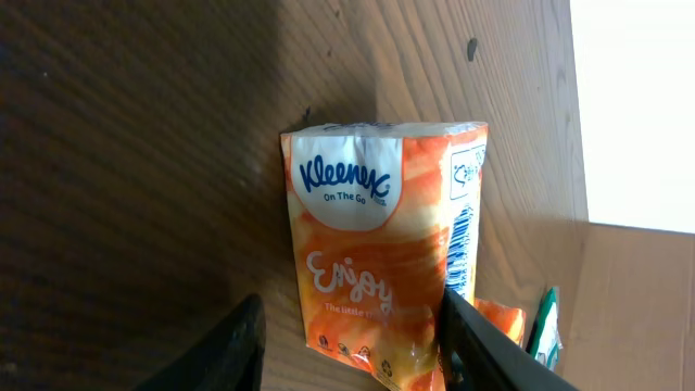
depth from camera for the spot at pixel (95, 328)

7.4 cm

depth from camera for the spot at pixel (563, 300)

57.8 cm

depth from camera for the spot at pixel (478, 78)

21.9 cm

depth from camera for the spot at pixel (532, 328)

41.9 cm

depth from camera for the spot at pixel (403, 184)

7.8 cm

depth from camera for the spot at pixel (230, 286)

9.8 cm

